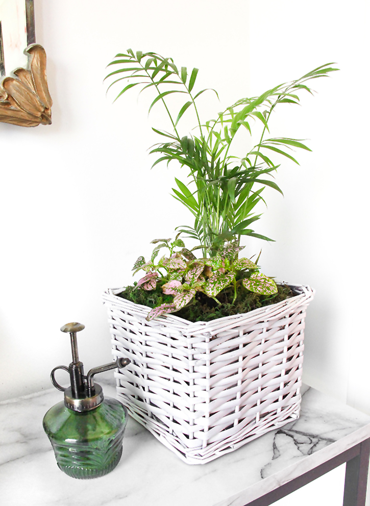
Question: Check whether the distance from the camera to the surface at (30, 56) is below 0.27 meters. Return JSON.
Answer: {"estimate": false}

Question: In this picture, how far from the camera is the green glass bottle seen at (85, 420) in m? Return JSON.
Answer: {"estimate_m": 0.489}

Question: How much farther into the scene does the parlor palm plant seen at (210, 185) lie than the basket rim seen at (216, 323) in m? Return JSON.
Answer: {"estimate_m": 0.078}

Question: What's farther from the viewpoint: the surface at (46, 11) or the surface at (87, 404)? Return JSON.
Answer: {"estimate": "surface at (46, 11)"}

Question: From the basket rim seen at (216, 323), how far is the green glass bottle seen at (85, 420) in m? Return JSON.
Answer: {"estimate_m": 0.162}

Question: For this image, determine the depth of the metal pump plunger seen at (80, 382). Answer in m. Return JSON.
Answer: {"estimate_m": 0.506}

